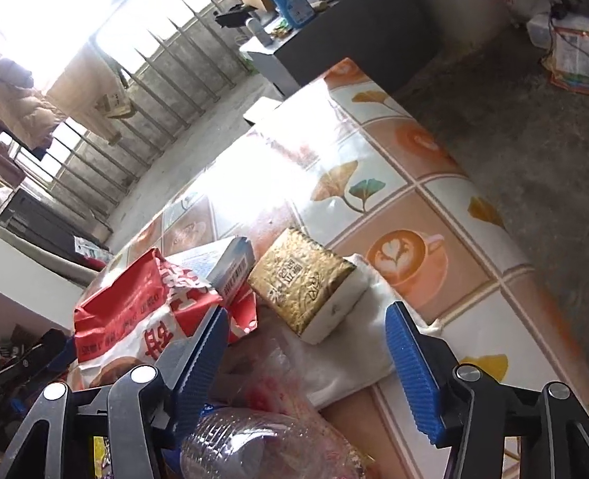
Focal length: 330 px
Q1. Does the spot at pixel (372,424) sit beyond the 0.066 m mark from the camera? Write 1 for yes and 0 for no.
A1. 1

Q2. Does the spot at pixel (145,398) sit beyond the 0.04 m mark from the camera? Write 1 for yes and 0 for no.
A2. 1

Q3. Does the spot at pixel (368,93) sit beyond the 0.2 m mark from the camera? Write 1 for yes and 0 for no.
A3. 1

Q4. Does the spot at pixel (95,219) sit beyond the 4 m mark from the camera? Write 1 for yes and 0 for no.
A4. 0

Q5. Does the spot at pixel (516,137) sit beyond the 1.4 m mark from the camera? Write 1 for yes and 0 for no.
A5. 0

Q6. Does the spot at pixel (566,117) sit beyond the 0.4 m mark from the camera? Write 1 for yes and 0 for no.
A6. 1

